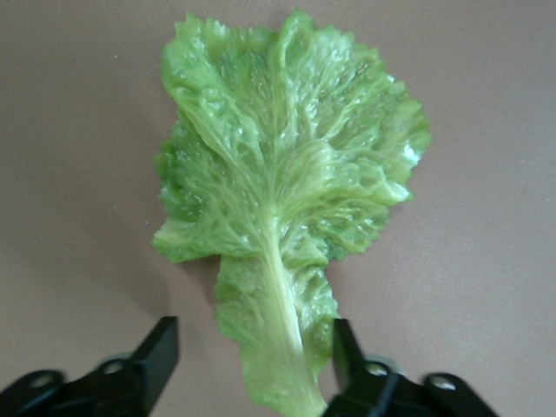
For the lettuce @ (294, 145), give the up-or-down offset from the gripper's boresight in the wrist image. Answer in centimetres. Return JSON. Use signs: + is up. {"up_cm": 8.8}
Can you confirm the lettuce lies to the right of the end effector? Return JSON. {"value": true}
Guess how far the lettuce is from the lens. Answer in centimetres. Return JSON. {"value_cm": 13.5}
